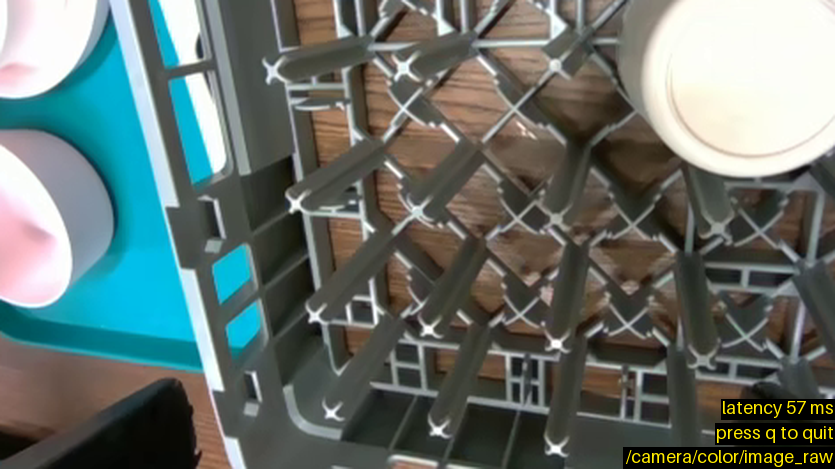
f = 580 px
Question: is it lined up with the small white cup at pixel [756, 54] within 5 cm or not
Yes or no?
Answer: no

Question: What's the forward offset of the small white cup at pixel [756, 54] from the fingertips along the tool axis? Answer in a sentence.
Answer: The forward distance from the fingertips along the approach axis to the small white cup at pixel [756, 54] is 7.1 cm.

